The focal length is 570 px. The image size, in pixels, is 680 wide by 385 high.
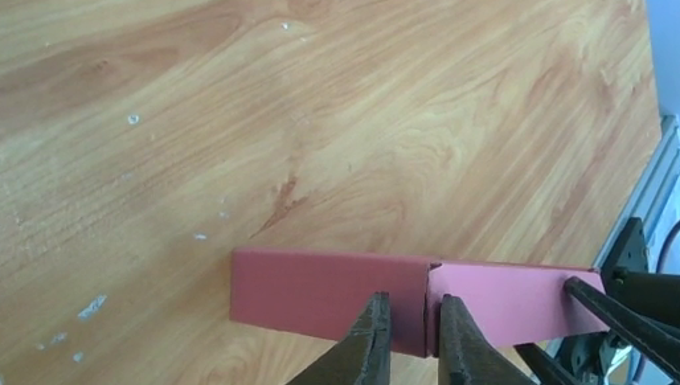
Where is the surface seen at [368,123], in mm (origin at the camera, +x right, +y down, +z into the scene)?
(13, -29, 247)

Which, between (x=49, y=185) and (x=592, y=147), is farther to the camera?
(x=592, y=147)

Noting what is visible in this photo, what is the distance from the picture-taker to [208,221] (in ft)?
0.624

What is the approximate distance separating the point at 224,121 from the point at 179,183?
26 millimetres

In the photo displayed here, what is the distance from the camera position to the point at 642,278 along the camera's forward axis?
16.79 inches

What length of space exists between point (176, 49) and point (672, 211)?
63.5 cm

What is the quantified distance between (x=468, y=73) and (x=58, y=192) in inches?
8.45

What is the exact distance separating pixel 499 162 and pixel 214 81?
19.0cm

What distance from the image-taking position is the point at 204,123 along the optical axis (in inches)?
7.50

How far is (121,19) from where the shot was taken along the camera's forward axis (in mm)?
173

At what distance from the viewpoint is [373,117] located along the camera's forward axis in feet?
0.820

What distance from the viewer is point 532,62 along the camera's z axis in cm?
36.4

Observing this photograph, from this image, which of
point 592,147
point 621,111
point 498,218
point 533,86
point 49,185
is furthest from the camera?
point 621,111

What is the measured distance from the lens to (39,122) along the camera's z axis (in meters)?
0.156

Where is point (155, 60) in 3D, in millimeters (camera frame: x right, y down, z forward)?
(-53, -38, 180)

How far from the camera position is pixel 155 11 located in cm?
18.0

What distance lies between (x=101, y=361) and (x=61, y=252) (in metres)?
0.032

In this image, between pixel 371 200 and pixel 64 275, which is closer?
pixel 64 275

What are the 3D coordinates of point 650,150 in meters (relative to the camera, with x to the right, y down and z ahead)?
(0.325, -0.046, 0.567)

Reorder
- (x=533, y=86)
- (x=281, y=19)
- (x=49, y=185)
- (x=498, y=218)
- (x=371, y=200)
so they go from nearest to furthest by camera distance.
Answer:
(x=49, y=185)
(x=281, y=19)
(x=371, y=200)
(x=498, y=218)
(x=533, y=86)

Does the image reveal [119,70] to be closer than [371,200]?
Yes

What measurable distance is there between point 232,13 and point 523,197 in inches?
8.79

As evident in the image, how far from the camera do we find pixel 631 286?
0.424 meters
